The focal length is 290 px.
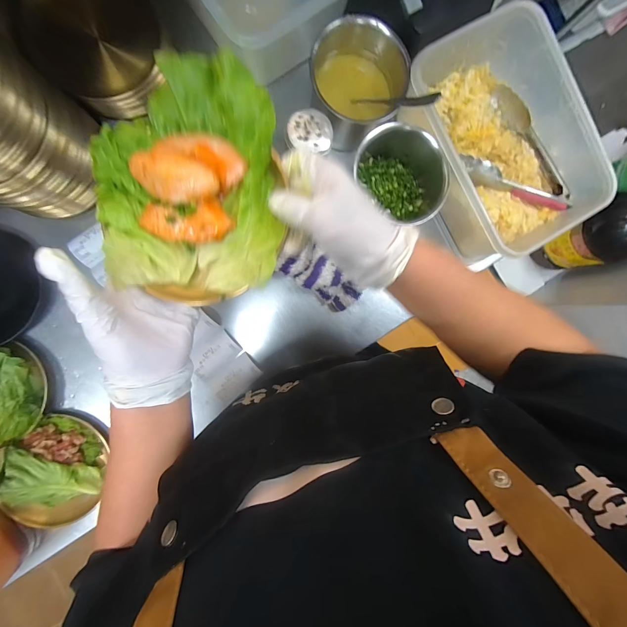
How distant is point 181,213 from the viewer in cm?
24.2

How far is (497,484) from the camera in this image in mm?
143

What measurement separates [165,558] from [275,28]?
556 millimetres

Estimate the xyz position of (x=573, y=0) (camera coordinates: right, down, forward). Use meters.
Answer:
(1.021, -1.231, 1.144)

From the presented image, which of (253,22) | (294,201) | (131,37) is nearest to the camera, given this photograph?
(294,201)

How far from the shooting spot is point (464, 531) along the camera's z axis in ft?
0.427

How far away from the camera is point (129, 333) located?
0.235 meters

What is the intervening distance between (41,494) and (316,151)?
0.603 meters

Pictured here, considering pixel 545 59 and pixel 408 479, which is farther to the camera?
pixel 545 59

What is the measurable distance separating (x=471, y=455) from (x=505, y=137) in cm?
51.4

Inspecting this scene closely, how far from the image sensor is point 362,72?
43.6 centimetres

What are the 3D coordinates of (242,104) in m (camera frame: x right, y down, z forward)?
(-0.059, -0.175, 0.243)

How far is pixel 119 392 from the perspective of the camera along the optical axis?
0.798 ft

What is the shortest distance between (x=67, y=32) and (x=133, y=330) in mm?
421

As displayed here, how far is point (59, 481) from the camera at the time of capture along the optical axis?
412 millimetres

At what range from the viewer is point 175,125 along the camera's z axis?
258mm

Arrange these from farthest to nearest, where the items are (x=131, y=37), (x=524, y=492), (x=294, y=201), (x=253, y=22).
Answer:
(x=131, y=37), (x=253, y=22), (x=294, y=201), (x=524, y=492)

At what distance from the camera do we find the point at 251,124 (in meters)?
0.251

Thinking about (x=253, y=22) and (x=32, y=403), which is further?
(x=32, y=403)

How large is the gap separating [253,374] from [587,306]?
1497mm

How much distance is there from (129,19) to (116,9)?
1.8cm

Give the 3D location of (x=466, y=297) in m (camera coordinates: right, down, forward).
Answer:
(0.125, -0.013, 0.238)
